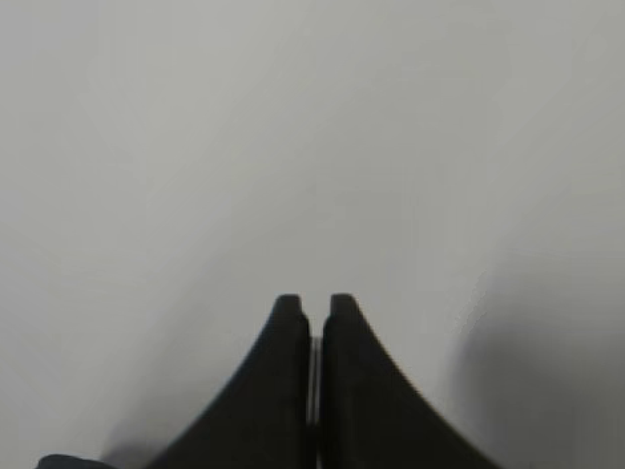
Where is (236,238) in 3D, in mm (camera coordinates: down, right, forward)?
(1, -29, 251)

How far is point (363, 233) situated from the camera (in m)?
0.23

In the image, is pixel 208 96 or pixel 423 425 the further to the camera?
pixel 208 96

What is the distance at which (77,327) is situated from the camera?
26.3cm

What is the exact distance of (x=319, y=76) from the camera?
0.837 ft

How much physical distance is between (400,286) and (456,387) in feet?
0.12

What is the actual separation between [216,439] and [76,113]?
24.7 centimetres

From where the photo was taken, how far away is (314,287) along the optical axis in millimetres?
236

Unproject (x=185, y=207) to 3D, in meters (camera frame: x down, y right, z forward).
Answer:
(-0.011, -0.051, 0.262)

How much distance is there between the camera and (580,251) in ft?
0.68

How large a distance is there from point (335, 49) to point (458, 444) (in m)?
0.20

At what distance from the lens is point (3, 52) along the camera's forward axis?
0.32 meters

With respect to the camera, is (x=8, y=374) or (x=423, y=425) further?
(x=8, y=374)

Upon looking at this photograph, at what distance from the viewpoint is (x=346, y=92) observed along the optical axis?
9.81 inches

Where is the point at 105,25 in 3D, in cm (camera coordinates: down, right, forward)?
(-9.6, -9.5, 29.8)

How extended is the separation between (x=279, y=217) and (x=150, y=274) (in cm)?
5.7

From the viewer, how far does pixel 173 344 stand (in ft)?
0.81

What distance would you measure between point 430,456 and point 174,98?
232mm

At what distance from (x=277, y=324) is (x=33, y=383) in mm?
194

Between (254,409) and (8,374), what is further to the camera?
(8,374)

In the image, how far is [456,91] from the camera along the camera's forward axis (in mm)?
233
